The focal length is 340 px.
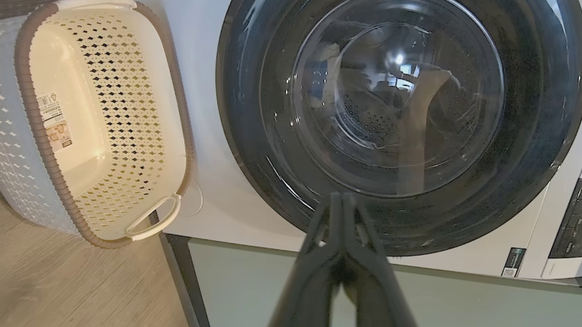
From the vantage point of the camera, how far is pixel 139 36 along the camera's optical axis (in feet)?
1.636

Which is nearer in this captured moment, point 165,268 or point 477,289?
point 477,289

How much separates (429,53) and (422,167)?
16.2cm

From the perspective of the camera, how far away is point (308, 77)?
0.480 metres

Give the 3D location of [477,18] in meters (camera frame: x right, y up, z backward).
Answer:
(0.225, 0.176, -0.371)

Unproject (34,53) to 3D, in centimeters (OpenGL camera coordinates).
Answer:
(-33.4, 14.4, -47.5)

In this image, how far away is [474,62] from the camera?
1.312 ft

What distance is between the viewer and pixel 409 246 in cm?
48.0

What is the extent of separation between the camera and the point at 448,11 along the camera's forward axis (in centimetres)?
38.6

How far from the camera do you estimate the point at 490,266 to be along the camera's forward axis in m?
0.498

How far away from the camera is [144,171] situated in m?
0.578

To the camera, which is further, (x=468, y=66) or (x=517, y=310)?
(x=517, y=310)

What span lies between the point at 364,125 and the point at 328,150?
6.7 cm

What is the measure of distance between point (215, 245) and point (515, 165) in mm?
543

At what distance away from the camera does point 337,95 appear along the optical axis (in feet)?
1.589

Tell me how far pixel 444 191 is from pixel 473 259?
0.476ft

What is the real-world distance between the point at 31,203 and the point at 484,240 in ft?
1.973

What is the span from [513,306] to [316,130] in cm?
44.5

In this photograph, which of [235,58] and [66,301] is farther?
[66,301]

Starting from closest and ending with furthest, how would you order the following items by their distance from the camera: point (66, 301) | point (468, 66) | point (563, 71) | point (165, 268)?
point (563, 71), point (468, 66), point (66, 301), point (165, 268)

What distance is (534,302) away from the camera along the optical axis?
0.498 m

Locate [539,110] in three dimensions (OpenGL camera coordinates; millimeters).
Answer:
(301, 64, -363)

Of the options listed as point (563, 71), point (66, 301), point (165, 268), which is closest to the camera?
point (563, 71)
